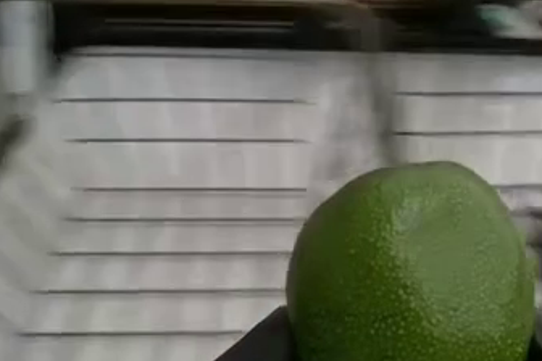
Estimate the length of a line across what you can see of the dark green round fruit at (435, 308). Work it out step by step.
Physical size: about 4.0 cm
Edge pixels: (294, 333), (532, 291)
Size in the image = sqrt((532 - 294)^2 + (333 - 291)^2) = 242 px
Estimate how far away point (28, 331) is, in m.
0.283
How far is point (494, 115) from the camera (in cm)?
43.0
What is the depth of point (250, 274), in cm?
31.6
